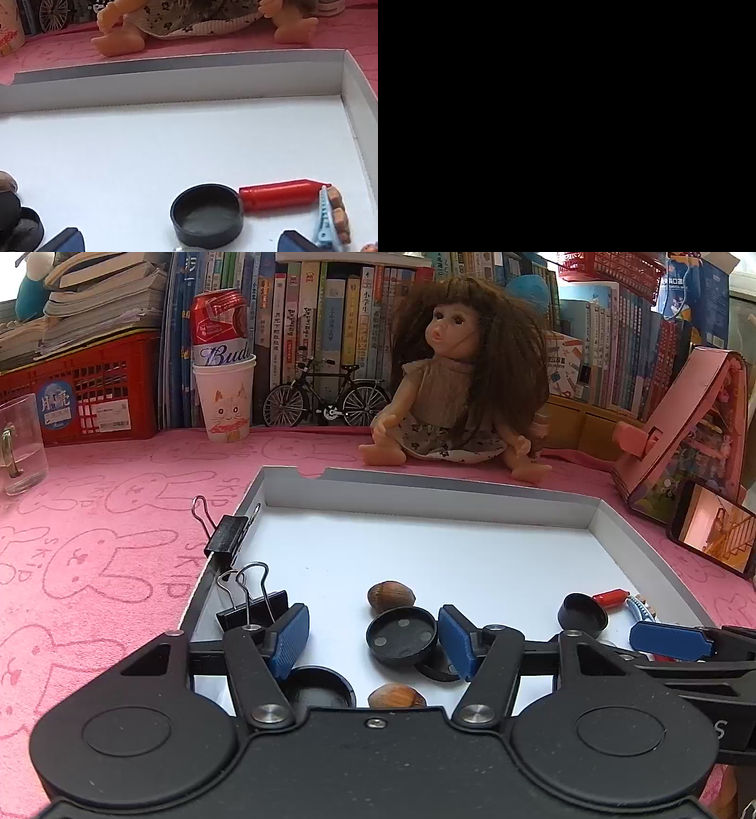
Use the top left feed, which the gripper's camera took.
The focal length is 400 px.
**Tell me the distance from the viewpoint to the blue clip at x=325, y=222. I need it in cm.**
16.4 centimetres

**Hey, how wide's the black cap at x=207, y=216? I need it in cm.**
3.3 centimetres

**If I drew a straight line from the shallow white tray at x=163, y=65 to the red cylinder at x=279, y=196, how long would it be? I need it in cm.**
13.5 centimetres

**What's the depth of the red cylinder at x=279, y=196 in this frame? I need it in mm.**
187 millimetres

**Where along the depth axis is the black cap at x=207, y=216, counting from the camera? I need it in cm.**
18.8 centimetres

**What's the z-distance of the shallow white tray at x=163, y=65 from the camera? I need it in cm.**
27.9 centimetres

